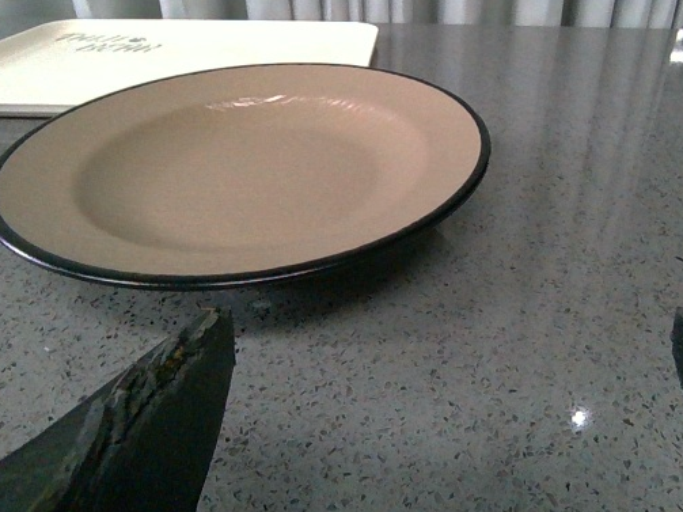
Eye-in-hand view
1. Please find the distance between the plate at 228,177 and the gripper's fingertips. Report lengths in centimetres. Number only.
21.9
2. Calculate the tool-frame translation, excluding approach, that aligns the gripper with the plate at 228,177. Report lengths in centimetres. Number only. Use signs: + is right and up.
[-10.0, -6.6]
